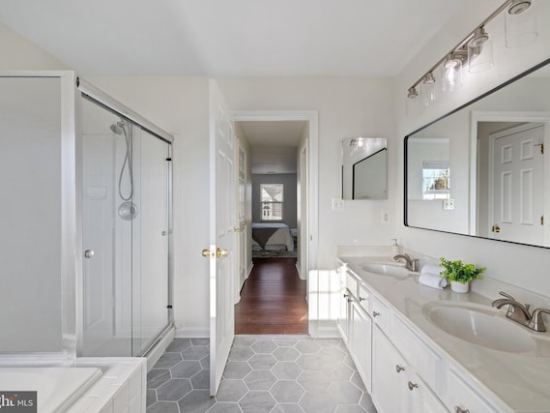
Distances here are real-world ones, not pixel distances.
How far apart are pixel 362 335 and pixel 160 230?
1.84 meters

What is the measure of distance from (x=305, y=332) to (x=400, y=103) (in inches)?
91.1

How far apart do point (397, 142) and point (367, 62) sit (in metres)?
0.74

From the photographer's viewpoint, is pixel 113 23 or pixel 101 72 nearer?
pixel 113 23

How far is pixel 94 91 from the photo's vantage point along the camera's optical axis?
4.57 feet

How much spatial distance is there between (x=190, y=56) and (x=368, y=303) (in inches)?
90.7

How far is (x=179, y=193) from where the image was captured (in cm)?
243

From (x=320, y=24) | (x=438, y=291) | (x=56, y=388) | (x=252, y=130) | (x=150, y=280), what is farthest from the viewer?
(x=252, y=130)

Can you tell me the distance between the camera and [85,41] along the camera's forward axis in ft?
6.39

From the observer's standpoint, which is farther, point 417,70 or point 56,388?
point 417,70

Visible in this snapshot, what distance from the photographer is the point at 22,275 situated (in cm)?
153

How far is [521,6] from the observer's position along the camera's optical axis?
1039mm

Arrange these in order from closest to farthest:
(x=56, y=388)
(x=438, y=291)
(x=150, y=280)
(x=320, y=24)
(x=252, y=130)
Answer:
(x=56, y=388)
(x=438, y=291)
(x=320, y=24)
(x=150, y=280)
(x=252, y=130)

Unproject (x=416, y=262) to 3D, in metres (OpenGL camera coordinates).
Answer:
(1.06, -0.42, -1.90)

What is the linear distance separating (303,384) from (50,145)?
7.17 feet

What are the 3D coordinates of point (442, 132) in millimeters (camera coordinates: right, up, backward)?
(1103, 483, -1668)

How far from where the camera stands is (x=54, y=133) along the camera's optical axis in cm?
144

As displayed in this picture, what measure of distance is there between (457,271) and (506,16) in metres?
1.26

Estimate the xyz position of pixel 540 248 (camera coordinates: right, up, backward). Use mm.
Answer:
(1104, -173, -1044)

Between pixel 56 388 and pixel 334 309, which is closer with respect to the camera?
pixel 56 388

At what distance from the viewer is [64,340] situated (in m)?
1.27

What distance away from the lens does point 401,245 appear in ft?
7.46

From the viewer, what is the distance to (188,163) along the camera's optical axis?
7.98ft
